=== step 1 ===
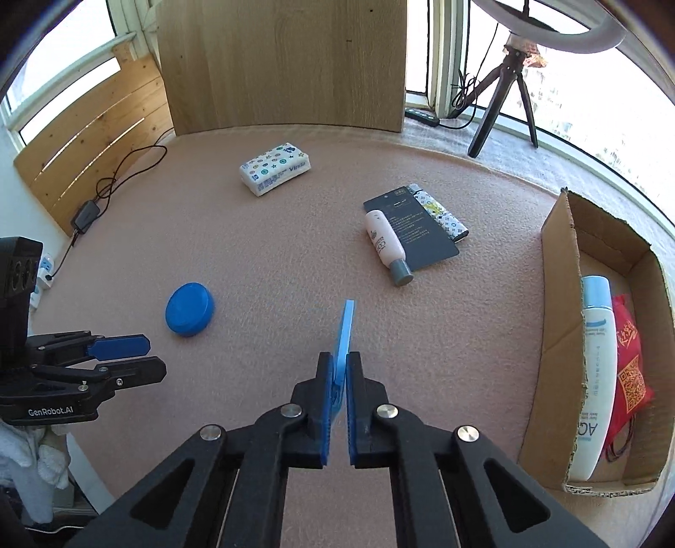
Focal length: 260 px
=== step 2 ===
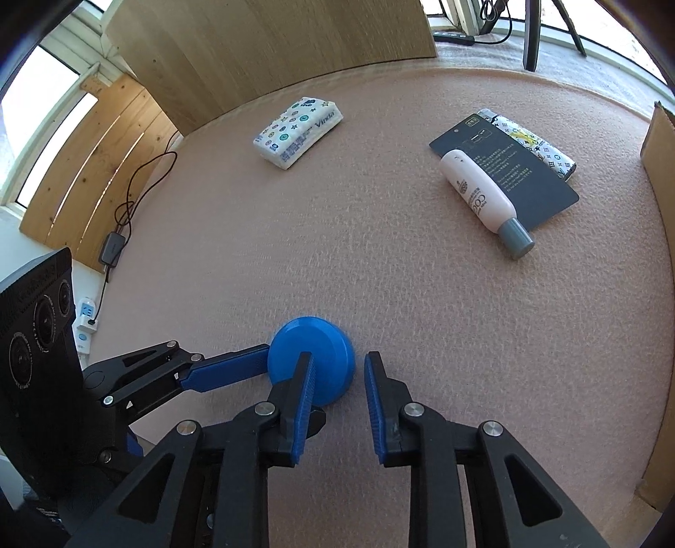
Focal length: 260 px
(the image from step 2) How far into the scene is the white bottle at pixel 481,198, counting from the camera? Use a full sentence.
The camera sees the white bottle at pixel 481,198 at a depth of 0.114 m.
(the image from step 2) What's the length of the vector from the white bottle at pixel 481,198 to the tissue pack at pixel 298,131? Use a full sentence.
The 3D distance between the white bottle at pixel 481,198 and the tissue pack at pixel 298,131 comes to 0.157 m.
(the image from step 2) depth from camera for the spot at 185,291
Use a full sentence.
The image puts the spot at 185,291 at a depth of 0.221 m.
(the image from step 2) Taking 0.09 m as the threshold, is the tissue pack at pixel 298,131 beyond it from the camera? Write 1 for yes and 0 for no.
1
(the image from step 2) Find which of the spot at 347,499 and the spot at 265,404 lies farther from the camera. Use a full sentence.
Measured from the camera, the farther of the spot at 347,499 and the spot at 265,404 is the spot at 347,499.
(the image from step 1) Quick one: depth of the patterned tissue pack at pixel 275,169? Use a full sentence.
Looking through the camera, the patterned tissue pack at pixel 275,169 is about 0.264 m away.
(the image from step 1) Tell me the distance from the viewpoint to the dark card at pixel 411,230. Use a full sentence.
Relative to the camera, the dark card at pixel 411,230 sits at a depth of 0.226 m.
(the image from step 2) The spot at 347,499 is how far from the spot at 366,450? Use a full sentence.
The straight-line distance between the spot at 366,450 and the spot at 347,499 is 0.034 m.
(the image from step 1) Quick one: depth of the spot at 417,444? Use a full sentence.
In camera coordinates, the spot at 417,444 has a depth of 0.063 m.
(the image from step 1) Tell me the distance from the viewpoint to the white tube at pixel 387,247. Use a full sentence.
The distance between the lens and the white tube at pixel 387,247 is 0.204 m.
